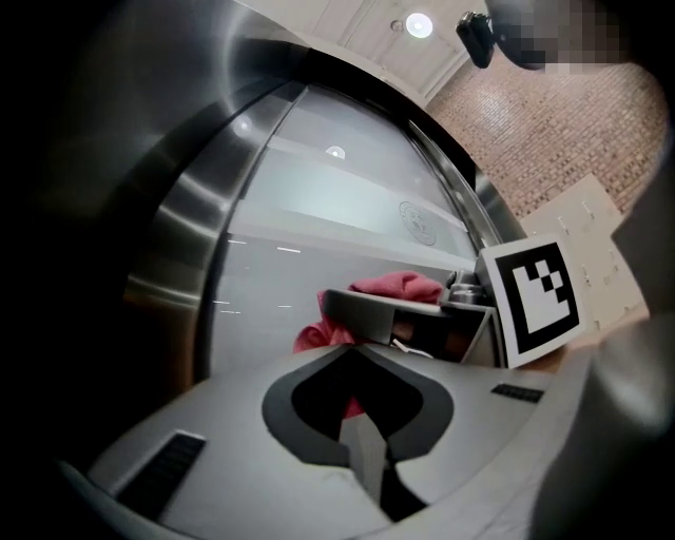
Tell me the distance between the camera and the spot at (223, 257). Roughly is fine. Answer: 15 cm
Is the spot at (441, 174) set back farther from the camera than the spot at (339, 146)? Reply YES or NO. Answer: YES
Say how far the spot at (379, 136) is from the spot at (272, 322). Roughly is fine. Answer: 76 cm
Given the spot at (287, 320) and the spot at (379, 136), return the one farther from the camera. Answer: the spot at (379, 136)
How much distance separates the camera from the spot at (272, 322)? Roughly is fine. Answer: 15 cm
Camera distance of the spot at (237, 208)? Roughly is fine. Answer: 17 cm
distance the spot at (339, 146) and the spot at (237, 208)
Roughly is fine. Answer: 32 cm
